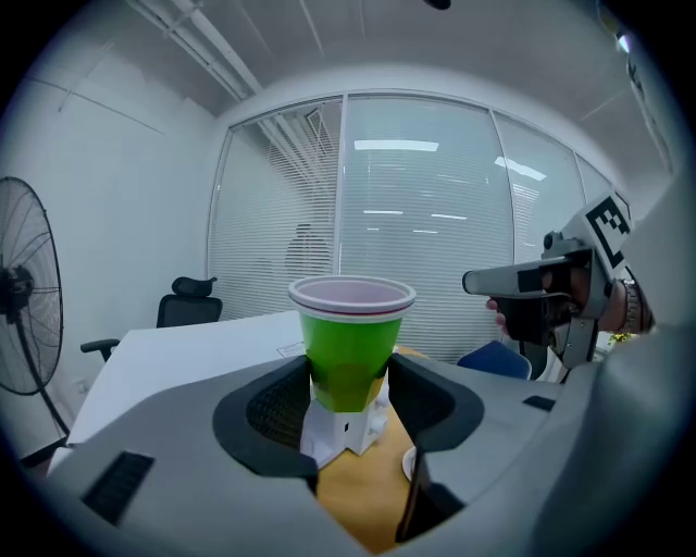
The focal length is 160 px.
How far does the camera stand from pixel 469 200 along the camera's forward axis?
0.801 meters

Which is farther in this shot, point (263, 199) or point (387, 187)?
point (263, 199)

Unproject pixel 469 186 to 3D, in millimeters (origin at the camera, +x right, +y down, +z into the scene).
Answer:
(738, -549, 793)

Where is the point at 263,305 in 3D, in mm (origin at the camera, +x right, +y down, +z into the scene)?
(-594, 203, 1073)

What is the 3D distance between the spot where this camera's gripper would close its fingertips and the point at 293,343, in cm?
20.3

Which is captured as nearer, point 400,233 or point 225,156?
point 400,233

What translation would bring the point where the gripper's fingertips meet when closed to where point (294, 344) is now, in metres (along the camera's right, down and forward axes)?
(-0.102, 0.065, 0.157)

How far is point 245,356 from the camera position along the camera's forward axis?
20.9 centimetres

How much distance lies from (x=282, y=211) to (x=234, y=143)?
1.018 metres

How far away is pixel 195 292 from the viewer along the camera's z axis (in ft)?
2.925

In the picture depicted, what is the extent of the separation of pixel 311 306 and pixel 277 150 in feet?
4.724

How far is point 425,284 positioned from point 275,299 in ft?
3.132

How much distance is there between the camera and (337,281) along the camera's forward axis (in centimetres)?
10.7

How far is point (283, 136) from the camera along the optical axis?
3.257ft

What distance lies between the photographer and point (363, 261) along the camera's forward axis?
36.98 inches

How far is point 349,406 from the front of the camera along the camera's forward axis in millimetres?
89

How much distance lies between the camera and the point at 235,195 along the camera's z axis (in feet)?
3.577

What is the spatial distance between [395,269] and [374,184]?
1.714 ft

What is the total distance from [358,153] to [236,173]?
1.019m

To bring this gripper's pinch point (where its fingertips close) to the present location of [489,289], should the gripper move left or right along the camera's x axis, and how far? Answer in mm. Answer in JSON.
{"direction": "right", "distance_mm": 132}

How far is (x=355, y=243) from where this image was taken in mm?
941

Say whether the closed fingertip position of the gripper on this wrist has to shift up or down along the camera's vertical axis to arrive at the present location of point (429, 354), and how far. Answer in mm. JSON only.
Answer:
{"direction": "down", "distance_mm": 423}

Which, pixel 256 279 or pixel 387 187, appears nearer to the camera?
pixel 387 187

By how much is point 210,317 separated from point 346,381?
115.3cm

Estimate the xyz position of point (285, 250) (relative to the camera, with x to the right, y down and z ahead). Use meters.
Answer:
(-0.407, -0.167, 1.022)
